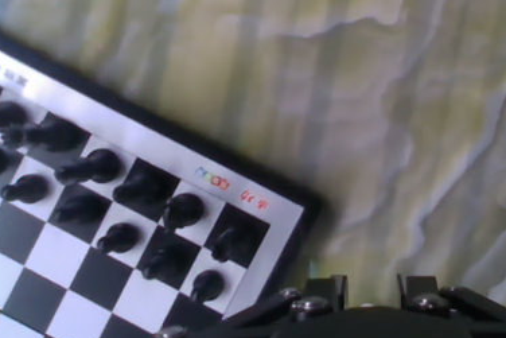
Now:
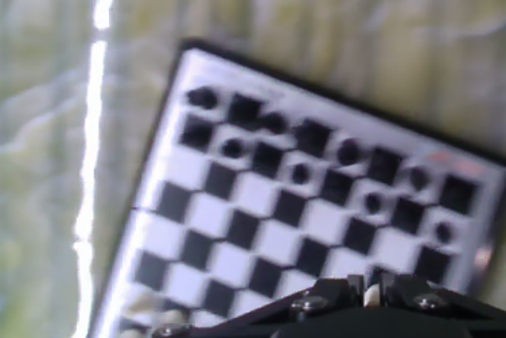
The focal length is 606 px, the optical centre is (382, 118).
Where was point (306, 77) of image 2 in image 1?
[73, 61]
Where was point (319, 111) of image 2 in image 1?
[72, 107]
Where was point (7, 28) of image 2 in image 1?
out of view
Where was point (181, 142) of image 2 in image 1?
out of view
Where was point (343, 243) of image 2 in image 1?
[86, 283]
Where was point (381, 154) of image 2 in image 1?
[150, 171]
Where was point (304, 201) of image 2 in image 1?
[41, 223]
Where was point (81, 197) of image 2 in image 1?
out of view
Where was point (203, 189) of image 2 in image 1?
out of view
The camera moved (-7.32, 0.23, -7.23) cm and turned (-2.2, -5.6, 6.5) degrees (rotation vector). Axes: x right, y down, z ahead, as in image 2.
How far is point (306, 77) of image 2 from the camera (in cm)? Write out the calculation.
Match in image 1: (73, 61)
Lens distortion: small
With the camera's turn undone = (73, 61) rotated by (2.2, 5.6, -6.5) degrees = (138, 71)
Parallax in x = 138 - 306 = -168 px
Pixels from centre = 138 - 382 = -244 px
Depth = (focal length * move right - pixels from centre * move ahead) / parallax = (606 * (-7.32) - (-244) * (-7.23)) / (-168) = (-4435.92 - 1764.12) / (-168) = -6200.04 / (-168) = 36.9 cm
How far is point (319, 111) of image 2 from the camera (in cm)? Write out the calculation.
Match in image 1: (72, 107)
Lens distortion: small
With the camera's turn undone = (72, 107) rotated by (2.2, 5.6, -6.5) degrees = (143, 115)
Parallax in x = 143 - 319 = -176 px
Pixels from centre = 143 - 382 = -239 px
Depth = (focal length * move right - pixels from centre * move ahead) / parallax = (606 * (-7.32) - (-239) * (-7.23)) / (-176) = (-4435.92 - 1727.97) / (-176) = -6163.89 / (-176) = 35.0 cm
